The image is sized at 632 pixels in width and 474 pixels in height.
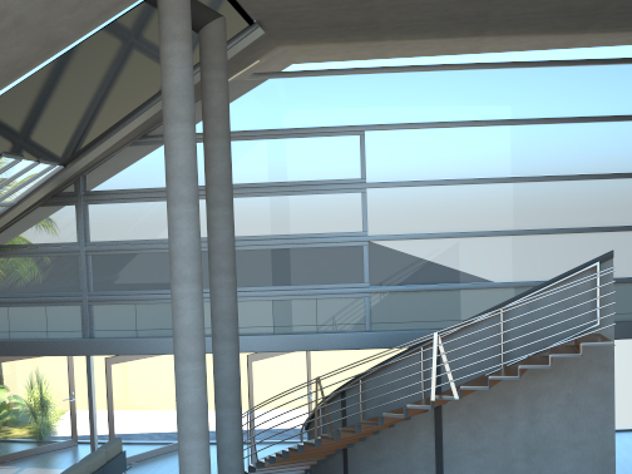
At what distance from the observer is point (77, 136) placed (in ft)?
55.1

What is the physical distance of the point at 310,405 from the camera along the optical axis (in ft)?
67.6

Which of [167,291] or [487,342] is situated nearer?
[487,342]

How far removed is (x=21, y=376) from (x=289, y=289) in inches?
215

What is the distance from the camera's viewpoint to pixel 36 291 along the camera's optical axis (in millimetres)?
19835

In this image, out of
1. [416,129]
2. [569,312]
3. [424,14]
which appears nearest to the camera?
[569,312]

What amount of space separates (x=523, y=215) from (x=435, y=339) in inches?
265

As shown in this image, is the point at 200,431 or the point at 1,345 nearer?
the point at 200,431

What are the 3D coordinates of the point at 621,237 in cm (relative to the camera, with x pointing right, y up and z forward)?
(523, -2, 1934)

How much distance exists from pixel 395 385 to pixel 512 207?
5.50 meters

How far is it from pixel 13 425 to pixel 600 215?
1117 cm

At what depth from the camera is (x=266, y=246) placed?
62.8 feet

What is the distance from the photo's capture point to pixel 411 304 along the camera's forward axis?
1910cm

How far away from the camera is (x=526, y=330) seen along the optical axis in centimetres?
1389

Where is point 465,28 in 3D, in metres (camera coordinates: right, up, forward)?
(2.36, 3.28, 18.04)

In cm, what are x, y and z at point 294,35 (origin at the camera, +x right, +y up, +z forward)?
(-36, 318, 1801)

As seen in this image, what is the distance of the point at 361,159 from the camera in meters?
19.1

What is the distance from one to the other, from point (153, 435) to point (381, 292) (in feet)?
16.4

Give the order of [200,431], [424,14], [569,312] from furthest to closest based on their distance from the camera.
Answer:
[424,14] → [569,312] → [200,431]

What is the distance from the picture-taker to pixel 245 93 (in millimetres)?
19183

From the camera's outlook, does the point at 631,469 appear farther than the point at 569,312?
Yes

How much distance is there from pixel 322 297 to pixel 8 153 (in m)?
6.09

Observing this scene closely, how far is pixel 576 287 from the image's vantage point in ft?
45.1
